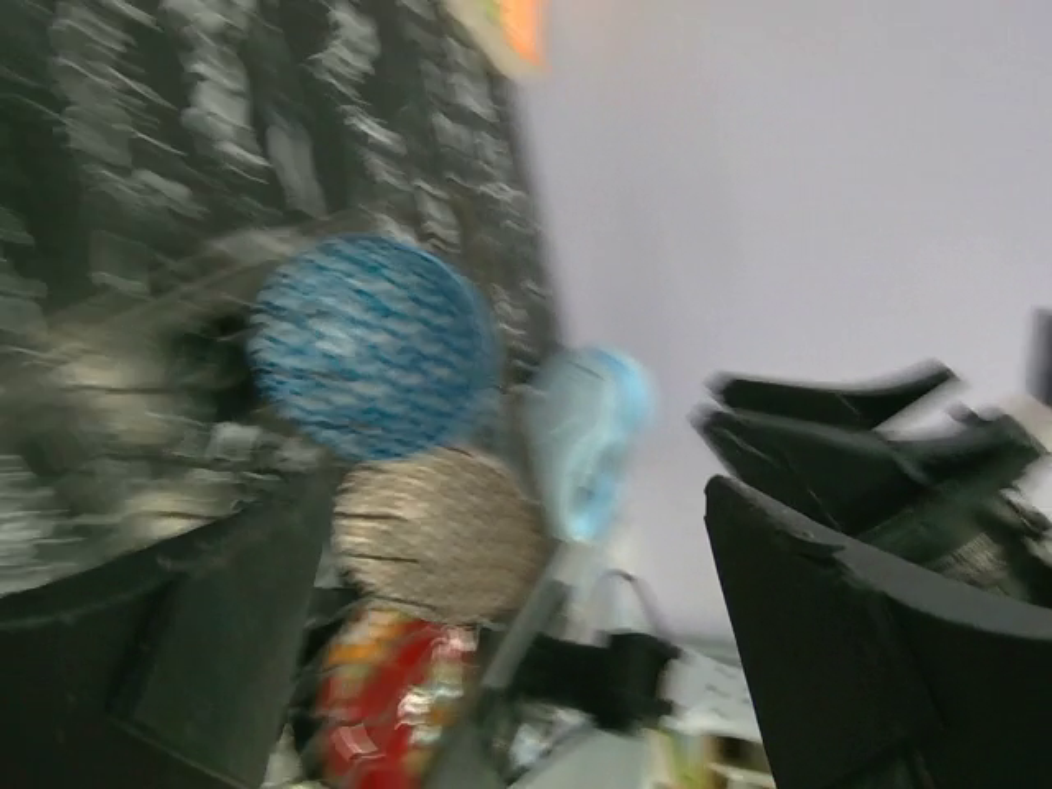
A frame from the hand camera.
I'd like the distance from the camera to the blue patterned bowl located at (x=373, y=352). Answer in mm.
332 mm
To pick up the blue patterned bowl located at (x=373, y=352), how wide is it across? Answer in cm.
13.2 cm
